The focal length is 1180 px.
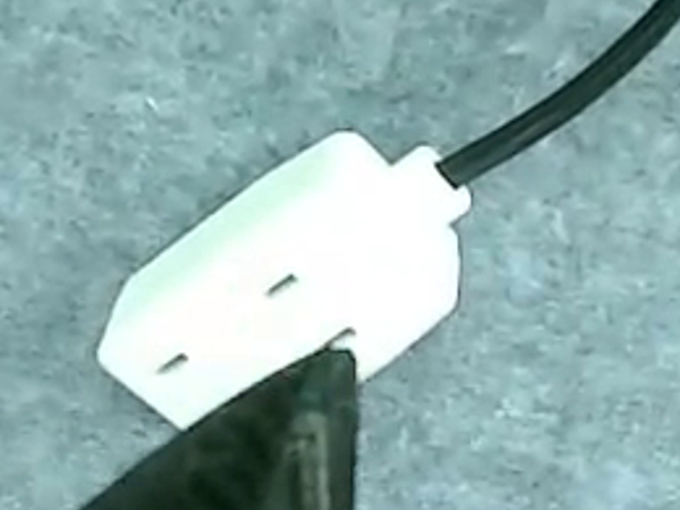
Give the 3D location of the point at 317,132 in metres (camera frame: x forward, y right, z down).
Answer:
(0.179, -0.003, -0.019)

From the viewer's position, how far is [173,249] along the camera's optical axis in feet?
0.604

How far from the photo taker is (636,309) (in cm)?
18.7

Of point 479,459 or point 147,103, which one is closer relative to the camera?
point 147,103

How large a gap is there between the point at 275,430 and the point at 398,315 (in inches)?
2.21

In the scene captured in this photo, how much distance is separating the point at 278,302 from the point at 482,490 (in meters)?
0.061

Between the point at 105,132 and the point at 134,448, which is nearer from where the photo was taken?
the point at 105,132

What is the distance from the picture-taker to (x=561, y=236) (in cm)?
18.2

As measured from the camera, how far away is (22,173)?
0.186 meters

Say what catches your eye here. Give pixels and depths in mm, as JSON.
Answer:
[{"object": "white outlet socket", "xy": [283, 281], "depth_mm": 167}]

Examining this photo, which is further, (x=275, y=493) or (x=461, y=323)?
(x=461, y=323)

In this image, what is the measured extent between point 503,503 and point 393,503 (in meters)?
0.019

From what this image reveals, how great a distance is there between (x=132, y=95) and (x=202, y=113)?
0.035 feet

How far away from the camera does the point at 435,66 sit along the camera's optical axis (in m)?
0.172

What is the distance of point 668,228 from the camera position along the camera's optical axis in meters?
0.180

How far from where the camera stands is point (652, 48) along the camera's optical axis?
15.1 cm

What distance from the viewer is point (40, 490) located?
0.704 feet

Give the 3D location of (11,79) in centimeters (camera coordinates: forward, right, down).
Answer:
(17.9, -4.8, -2.6)
